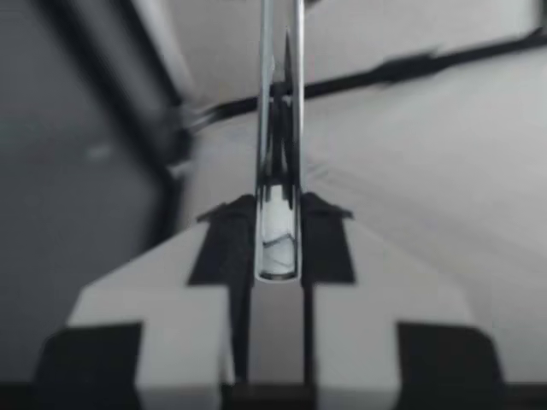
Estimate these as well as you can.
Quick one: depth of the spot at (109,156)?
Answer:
That's 61.1 cm.
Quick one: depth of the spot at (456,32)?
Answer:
That's 84.7 cm.
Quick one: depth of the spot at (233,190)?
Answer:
That's 75.8 cm.
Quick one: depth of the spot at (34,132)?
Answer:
That's 48.5 cm.
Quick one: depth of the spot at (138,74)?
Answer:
That's 75.2 cm.
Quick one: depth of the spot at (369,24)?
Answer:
That's 85.6 cm.
